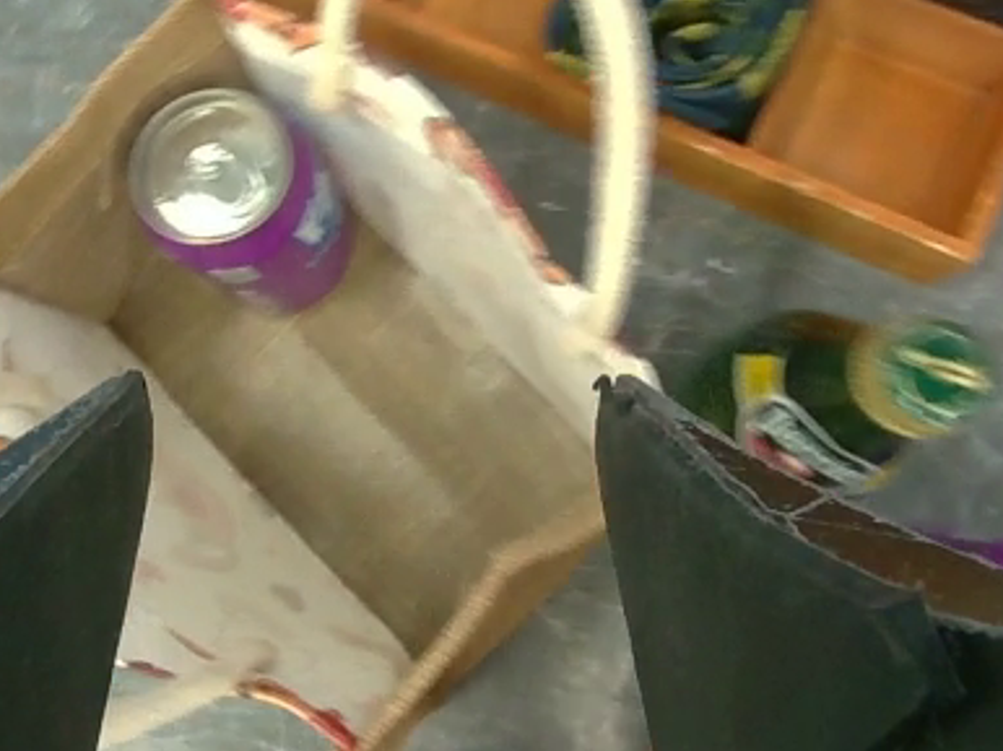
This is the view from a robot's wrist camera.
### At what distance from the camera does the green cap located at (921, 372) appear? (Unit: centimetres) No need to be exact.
Around 23 centimetres.

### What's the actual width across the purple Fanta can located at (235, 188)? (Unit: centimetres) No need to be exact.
It measures about 6 centimetres.

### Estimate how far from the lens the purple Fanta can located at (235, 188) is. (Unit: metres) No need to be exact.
Close to 0.34 metres.

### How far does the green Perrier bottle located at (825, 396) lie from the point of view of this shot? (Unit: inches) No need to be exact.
The camera is 11 inches from the green Perrier bottle located at (825, 396).

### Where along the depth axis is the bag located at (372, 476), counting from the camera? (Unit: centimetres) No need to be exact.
Estimated at 42 centimetres.

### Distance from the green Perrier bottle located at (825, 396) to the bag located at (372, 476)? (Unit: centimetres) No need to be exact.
~20 centimetres

